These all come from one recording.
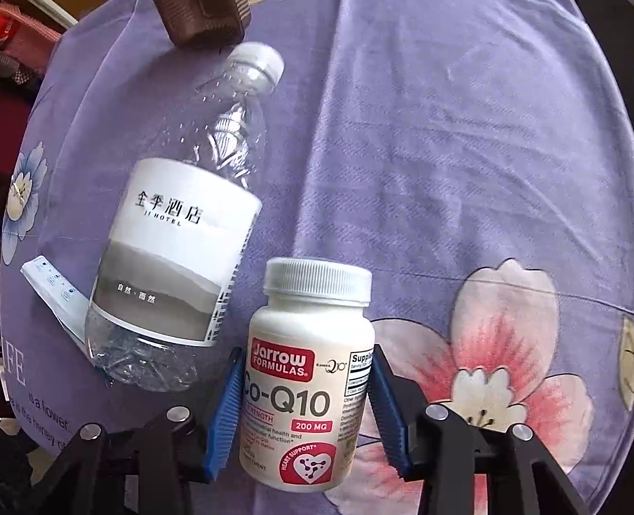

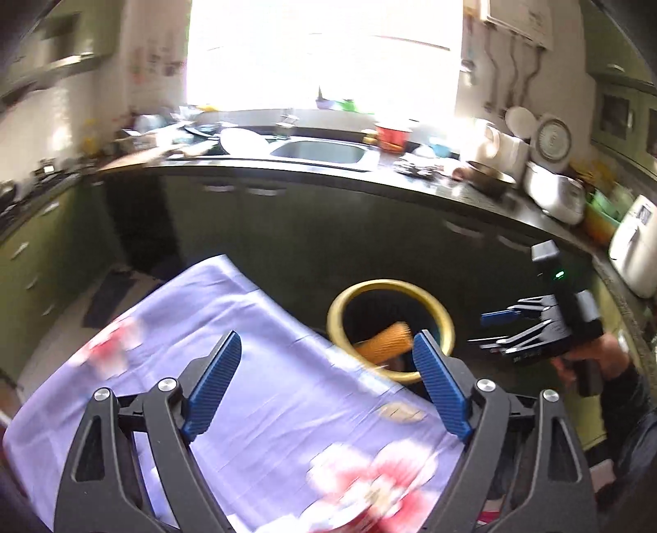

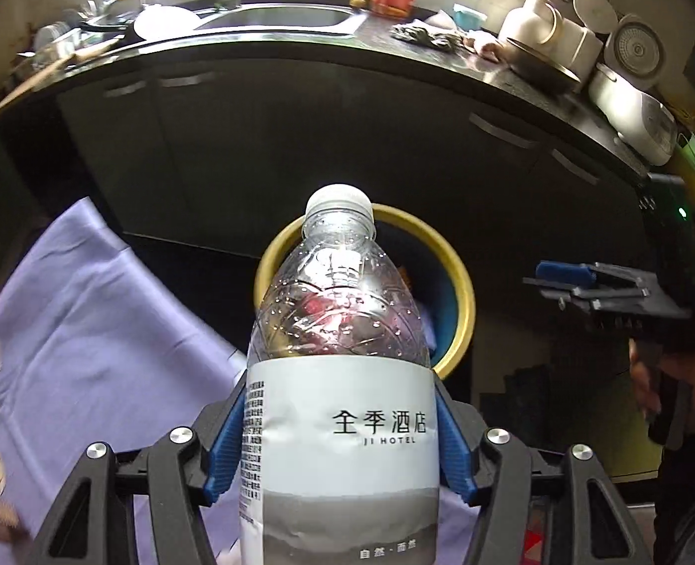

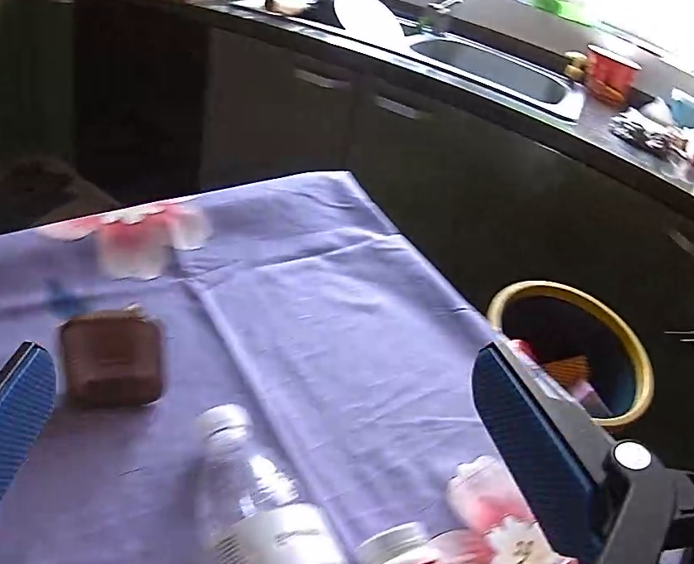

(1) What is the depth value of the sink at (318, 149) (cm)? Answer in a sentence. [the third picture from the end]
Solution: The range from the camera to the sink at (318, 149) is 101 cm.
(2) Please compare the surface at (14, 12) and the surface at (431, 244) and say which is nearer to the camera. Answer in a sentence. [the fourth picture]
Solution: Out of the surface at (14, 12) and the surface at (431, 244), closest to the camera is the surface at (431, 244).
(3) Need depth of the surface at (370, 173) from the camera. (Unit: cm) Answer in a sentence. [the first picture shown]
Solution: The distance from the camera to the surface at (370, 173) is 15 cm.
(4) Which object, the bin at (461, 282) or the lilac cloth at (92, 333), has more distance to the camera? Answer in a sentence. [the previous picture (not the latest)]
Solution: Between the bin at (461, 282) and the lilac cloth at (92, 333), the one lying at greater depth is the bin.
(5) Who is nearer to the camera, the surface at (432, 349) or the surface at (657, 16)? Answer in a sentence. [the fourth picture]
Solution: Between the surface at (432, 349) and the surface at (657, 16), the lens is nearest to the surface at (432, 349).
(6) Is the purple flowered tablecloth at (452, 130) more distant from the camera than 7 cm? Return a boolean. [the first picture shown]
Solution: true
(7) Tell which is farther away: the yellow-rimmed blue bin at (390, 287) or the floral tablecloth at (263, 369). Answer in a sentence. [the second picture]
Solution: Ranking the yellow-rimmed blue bin at (390, 287) and the floral tablecloth at (263, 369) by depth, the farther comes out as the yellow-rimmed blue bin.
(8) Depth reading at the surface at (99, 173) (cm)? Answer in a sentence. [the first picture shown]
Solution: The distance between the lens and the surface at (99, 173) is 18 cm.
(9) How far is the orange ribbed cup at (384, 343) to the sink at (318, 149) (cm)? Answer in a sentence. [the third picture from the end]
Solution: The orange ribbed cup at (384, 343) and the sink at (318, 149) sit about 86 cm from each other.
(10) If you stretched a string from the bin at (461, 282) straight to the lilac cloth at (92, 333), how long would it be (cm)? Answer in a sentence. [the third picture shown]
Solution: Going straight from the bin at (461, 282) to the lilac cloth at (92, 333) covers 38 cm.
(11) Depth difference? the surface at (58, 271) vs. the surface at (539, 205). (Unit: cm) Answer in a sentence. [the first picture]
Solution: The surface at (58, 271) is farther from the camera than the surface at (539, 205) by 5 cm.
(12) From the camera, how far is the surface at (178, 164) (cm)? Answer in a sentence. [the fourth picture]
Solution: From the lens, the surface at (178, 164) is about 130 cm away.
